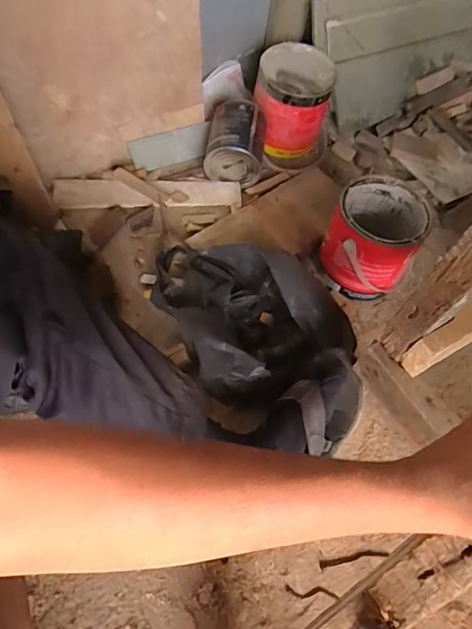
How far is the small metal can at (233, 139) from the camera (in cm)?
92.8
